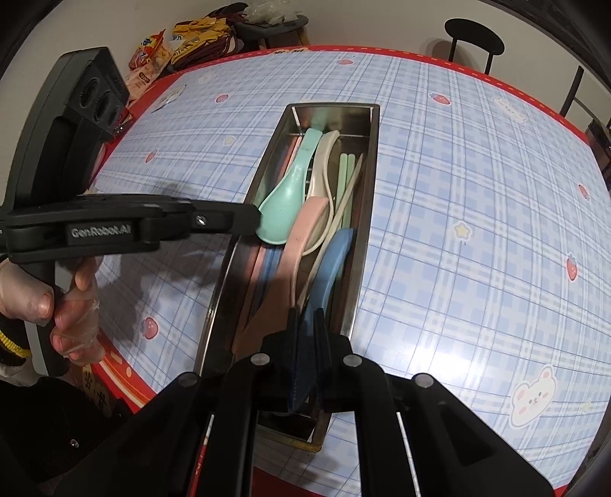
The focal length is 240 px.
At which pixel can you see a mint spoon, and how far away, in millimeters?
(285, 207), 189 millimeters

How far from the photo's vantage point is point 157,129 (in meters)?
0.358

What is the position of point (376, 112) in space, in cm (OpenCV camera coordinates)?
(6.9, -13.4, 18.5)

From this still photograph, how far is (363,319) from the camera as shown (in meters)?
0.166

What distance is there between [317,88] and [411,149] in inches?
7.01

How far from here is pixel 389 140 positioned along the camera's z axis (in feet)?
0.721

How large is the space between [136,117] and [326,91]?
1.753 ft

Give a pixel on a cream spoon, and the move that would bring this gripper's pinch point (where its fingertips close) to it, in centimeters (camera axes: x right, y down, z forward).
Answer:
(325,168), offset (1.8, -11.2, 6.8)

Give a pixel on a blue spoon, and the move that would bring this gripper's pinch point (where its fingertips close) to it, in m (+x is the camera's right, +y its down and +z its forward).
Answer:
[328,264], offset (0.016, -0.030, 0.031)

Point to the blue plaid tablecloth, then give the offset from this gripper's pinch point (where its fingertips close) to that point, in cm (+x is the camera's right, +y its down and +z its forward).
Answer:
[477,229], offset (15.4, -5.8, 3.7)

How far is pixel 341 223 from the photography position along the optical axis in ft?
0.603

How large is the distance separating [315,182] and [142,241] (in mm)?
145

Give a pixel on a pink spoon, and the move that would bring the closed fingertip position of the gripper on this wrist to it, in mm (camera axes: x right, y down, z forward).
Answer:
[302,233], offset (-2, -51, 39)

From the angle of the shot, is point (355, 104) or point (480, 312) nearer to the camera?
point (480, 312)

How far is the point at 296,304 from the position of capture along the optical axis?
165 mm

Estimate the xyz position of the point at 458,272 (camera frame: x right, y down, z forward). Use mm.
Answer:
(125, 14, 160)

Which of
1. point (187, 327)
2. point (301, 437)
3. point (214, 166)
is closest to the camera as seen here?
point (301, 437)

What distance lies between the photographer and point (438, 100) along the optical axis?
0.232 m

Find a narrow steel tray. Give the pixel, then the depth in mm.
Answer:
(367, 214), 151 mm

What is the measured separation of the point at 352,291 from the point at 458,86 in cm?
37.6

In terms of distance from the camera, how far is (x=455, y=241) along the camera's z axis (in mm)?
169

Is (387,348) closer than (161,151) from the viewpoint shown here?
Yes

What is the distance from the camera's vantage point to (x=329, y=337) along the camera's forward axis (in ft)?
0.317
